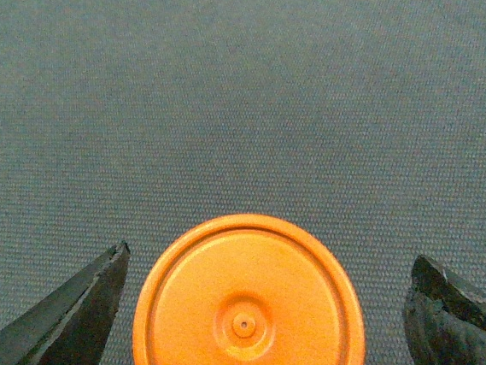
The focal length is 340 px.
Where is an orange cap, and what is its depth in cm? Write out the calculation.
Location: (247, 296)
Edges: (140, 294), (355, 294)
Size in the image = 355 − 140 = 215 px
Actual size ≈ 4.8 cm
Distance = focal length × actual size ÷ size in the image = 340 × 4.8 ÷ 215 = 7.6 cm
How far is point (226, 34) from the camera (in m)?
0.22
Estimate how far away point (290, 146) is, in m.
0.17
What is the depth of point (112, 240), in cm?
16.1
